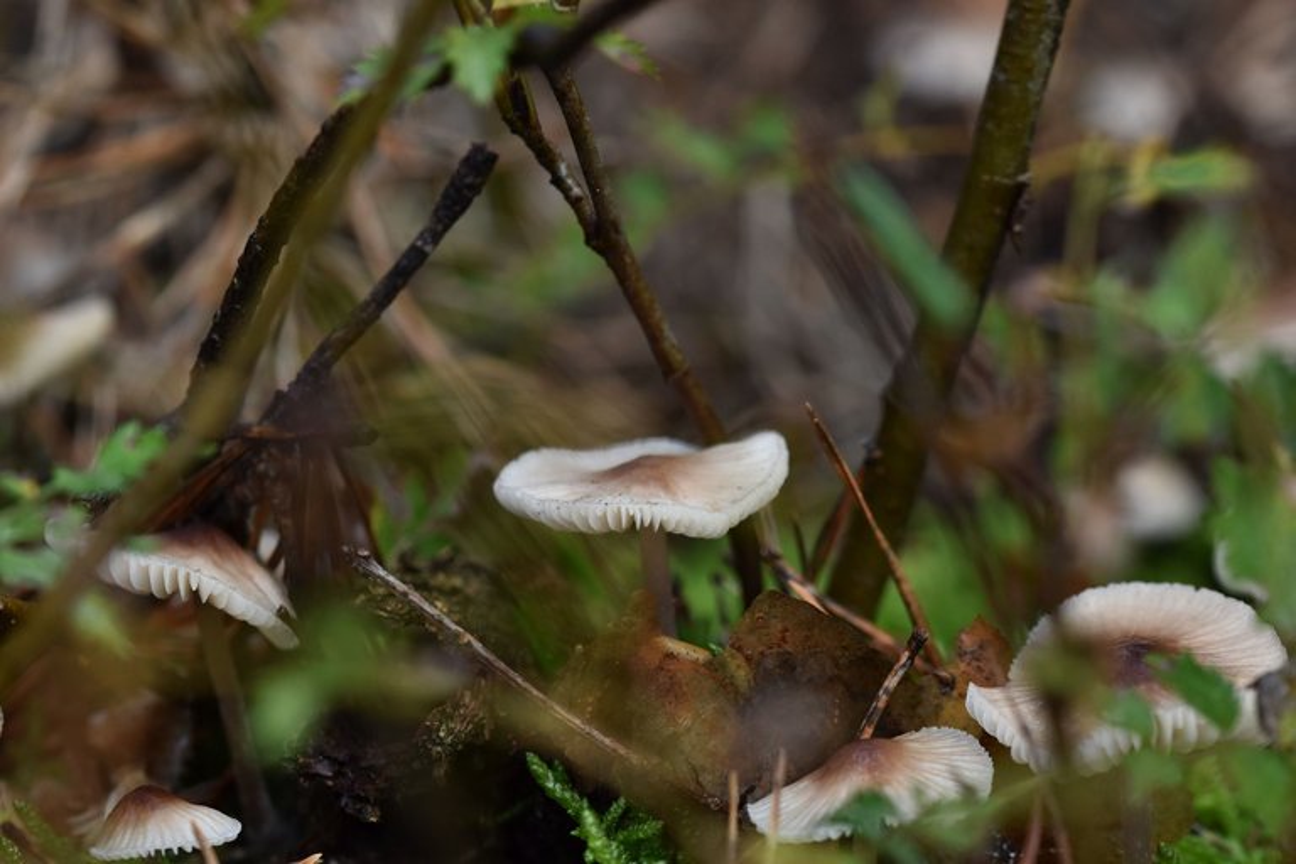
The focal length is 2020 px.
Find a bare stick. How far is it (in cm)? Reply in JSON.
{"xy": [647, 304], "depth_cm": 29.6}
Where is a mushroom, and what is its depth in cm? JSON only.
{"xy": [1126, 667], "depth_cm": 25.6}
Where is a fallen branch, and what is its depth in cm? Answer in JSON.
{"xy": [486, 653], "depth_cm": 27.1}
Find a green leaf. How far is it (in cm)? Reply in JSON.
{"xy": [907, 248], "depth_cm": 26.5}
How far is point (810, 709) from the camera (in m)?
0.274
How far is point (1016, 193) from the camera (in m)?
0.305
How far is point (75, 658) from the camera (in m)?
0.302
